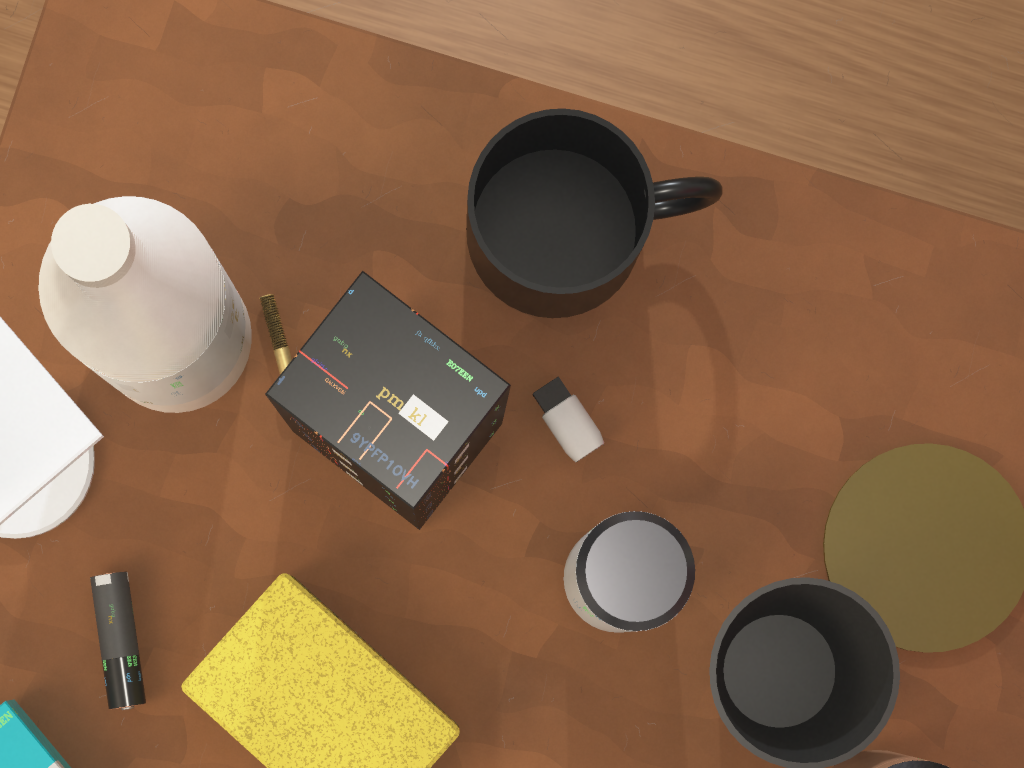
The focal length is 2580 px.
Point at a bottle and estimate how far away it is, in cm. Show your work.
Location: (144, 303)
Edge pixels: (92, 370), (200, 233)
Apparent size = √((200 − 92)² + (370 − 233)²) = 174 px
Real size ≈ 7.4 cm
Distance = focal length × real size ÷ apparent size = 2580 × 7.4 ÷ 174 = 109.7 cm
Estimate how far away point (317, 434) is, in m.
1.08
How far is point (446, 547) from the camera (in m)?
1.27
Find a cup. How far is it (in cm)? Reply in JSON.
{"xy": [804, 673], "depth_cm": 126.6}
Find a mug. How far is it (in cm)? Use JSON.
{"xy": [566, 211], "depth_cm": 128.6}
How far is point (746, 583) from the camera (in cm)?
127.3
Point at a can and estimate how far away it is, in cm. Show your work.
Location: (630, 573)
Edge pixels: (629, 512), (629, 631)
Apparent size = 631 − 512 = 119 px
Real size ≈ 5.3 cm
Distance = focal length × real size ÷ apparent size = 2580 × 5.3 ÷ 119 = 114.9 cm
